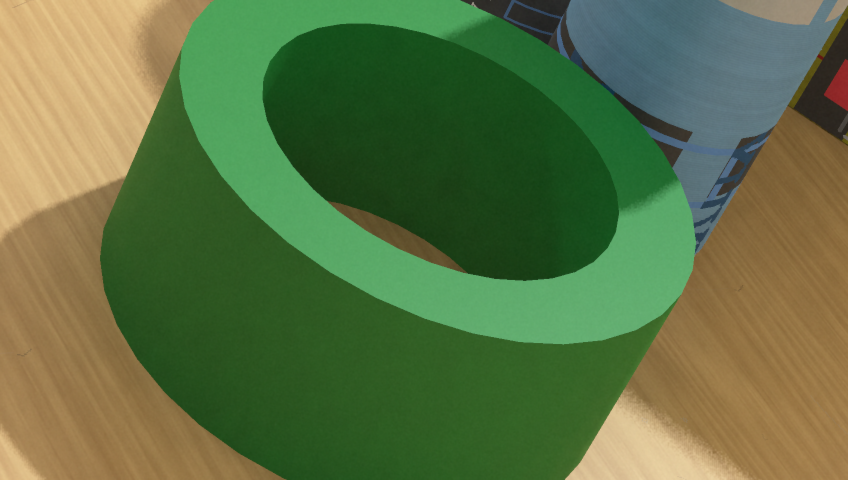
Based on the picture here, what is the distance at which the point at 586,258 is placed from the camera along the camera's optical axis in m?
0.583

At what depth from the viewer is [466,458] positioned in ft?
1.790

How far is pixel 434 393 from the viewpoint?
1.745ft

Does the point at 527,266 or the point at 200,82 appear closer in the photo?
the point at 200,82

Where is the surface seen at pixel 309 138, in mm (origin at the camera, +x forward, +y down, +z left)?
(605, -21, 24)

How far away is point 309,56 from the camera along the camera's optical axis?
0.584m

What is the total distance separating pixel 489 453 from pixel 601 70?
4.21 inches

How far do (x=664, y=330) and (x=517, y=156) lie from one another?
0.059 metres

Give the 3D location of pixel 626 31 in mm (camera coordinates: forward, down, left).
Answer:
(609, -44, -43)

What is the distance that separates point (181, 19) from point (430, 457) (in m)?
0.151

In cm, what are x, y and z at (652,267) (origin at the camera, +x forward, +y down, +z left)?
(56.2, 0.5, -4.5)

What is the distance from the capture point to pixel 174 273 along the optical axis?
54.4 cm

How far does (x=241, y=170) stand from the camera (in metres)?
0.533

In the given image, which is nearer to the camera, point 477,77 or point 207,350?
point 207,350

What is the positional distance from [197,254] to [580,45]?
0.399 ft

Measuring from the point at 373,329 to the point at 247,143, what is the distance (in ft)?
0.148

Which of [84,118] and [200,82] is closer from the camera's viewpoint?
[200,82]

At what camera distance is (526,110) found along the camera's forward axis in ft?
1.961

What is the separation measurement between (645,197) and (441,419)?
73 mm

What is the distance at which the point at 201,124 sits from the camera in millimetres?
538

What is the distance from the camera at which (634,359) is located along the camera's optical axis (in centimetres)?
55.7
